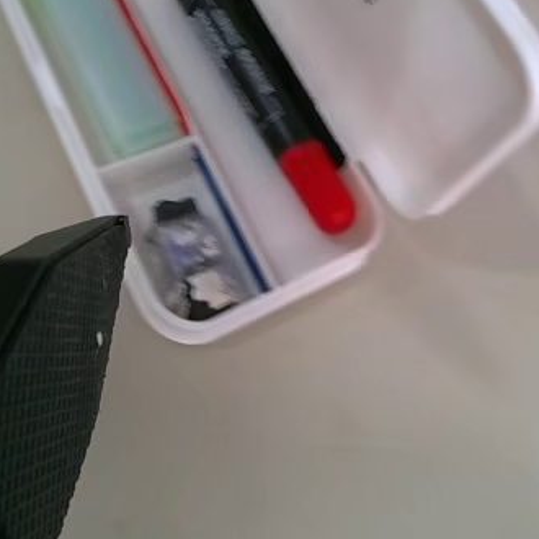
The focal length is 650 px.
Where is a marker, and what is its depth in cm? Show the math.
Position in the image: (299, 154)
Opposite edges: (242, 107), (276, 86)
Size in pixels = √((276 - 242)² + (107 - 86)²) = 40 px
Real size ≈ 1.6 cm
Distance = focal length × real size / size in pixels = 650 × 1.6 / 40 = 26.0 cm
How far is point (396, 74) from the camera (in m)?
0.22
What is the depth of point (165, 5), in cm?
27.9
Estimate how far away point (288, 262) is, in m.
0.24
